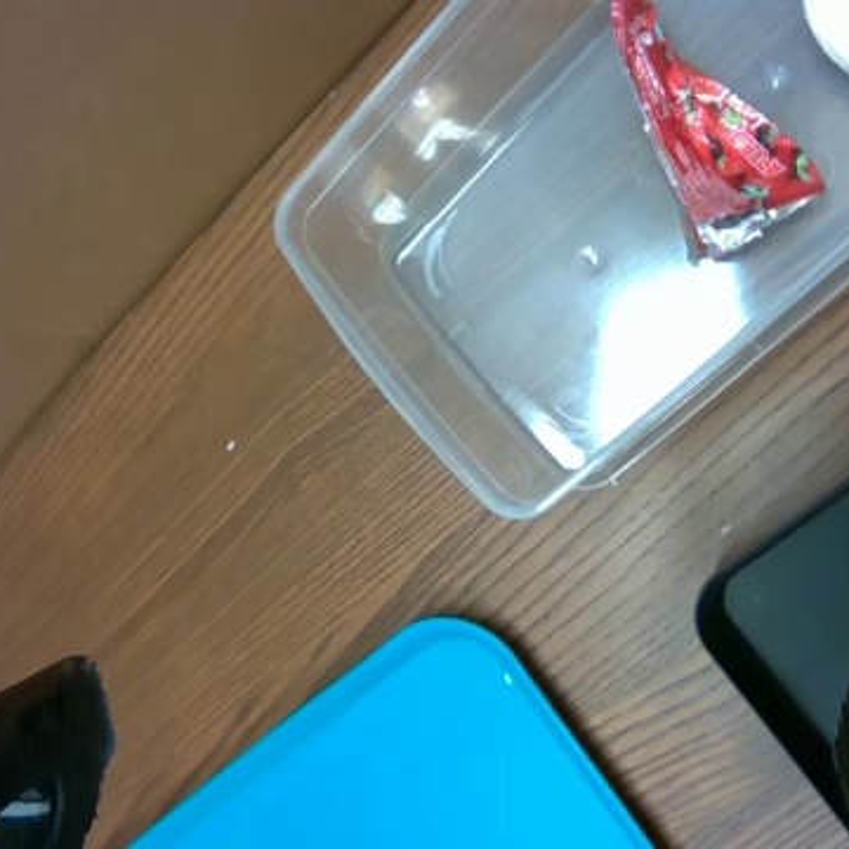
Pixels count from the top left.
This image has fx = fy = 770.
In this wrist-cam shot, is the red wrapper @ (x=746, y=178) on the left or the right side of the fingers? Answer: right
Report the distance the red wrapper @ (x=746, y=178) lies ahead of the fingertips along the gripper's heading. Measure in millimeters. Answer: 293 millimeters
